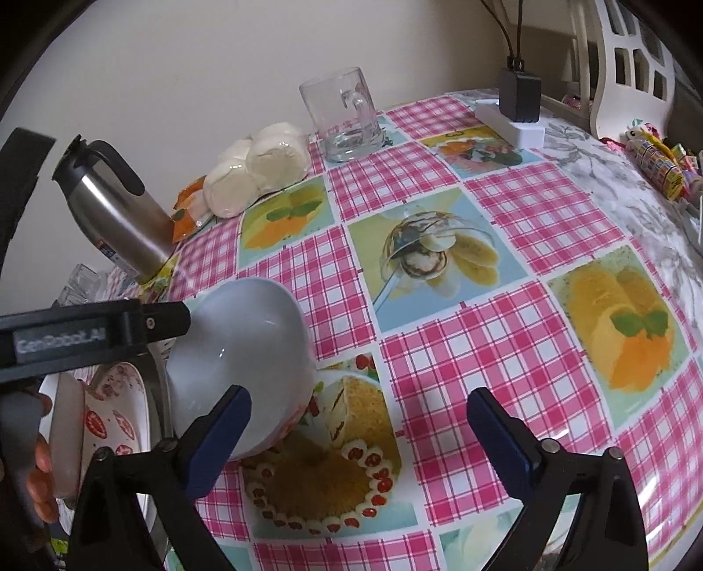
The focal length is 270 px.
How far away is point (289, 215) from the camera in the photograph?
10.95 inches

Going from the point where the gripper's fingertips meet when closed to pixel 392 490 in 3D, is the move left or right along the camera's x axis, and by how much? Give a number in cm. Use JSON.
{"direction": "right", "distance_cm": 1.9}

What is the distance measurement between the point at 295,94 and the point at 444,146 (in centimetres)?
30.0

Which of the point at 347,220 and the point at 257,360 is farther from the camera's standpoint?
the point at 347,220

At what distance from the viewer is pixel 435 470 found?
0.127 m

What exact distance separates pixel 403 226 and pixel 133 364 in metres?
0.268

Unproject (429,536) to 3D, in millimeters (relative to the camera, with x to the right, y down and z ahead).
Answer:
(40, 126, 106)

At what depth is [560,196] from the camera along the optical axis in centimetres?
18.7

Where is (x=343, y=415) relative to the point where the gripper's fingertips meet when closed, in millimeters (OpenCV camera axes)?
(-9, 30, 31)

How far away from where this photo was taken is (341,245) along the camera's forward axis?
23.4cm

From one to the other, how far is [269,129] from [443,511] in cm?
42.8

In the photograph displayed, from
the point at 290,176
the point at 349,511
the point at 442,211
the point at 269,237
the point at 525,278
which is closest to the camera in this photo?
the point at 349,511

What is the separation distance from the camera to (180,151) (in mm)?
373

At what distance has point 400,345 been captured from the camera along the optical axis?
0.563 ft

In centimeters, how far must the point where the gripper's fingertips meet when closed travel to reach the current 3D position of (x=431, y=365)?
5.3

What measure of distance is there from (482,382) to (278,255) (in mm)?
210

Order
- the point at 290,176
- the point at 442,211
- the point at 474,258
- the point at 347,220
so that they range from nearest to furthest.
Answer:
the point at 474,258 < the point at 442,211 < the point at 347,220 < the point at 290,176

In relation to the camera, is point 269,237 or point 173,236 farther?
point 173,236

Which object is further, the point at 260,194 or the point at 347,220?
the point at 260,194

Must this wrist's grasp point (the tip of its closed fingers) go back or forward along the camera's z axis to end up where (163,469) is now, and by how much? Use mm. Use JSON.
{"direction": "back", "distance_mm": 76}

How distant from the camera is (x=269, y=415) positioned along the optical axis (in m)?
0.161

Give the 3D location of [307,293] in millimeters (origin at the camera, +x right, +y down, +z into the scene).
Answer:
(-40, -13, 217)

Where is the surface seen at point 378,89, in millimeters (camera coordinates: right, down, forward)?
(40, -411, 380)

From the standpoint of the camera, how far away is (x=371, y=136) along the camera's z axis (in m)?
0.290

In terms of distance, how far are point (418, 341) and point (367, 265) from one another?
77 millimetres

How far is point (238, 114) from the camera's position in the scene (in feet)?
1.184

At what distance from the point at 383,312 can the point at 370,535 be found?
0.148m
